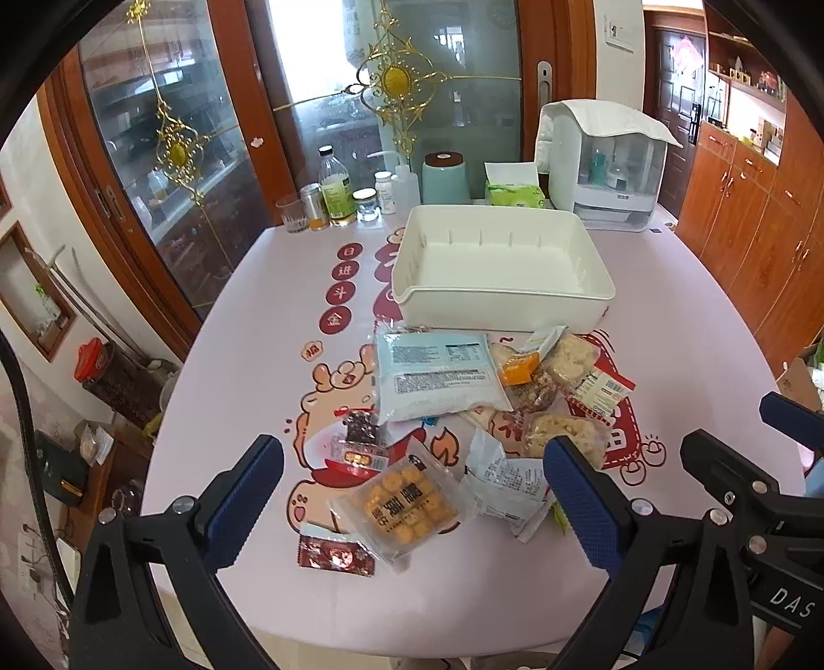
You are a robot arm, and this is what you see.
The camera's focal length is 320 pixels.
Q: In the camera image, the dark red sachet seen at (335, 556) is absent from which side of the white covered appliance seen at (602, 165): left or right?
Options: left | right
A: right
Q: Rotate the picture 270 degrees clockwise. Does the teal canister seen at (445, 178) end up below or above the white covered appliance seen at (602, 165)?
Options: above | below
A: below
